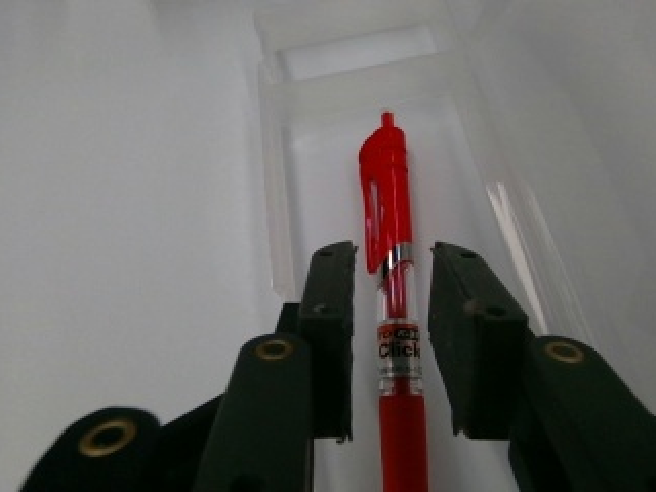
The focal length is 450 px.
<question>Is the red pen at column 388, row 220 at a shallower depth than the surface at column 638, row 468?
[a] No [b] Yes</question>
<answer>[a]</answer>
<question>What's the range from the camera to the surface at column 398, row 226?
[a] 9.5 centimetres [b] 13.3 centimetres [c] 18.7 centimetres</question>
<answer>[b]</answer>
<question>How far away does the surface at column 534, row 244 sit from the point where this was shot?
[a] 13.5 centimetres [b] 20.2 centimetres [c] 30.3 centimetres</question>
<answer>[a]</answer>
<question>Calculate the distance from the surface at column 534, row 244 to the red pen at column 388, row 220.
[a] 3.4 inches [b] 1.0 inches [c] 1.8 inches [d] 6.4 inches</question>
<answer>[c]</answer>
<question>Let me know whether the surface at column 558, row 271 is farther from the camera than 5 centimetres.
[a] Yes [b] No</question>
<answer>[a]</answer>
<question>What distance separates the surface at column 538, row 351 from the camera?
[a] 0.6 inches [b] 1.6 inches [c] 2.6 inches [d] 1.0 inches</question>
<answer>[c]</answer>
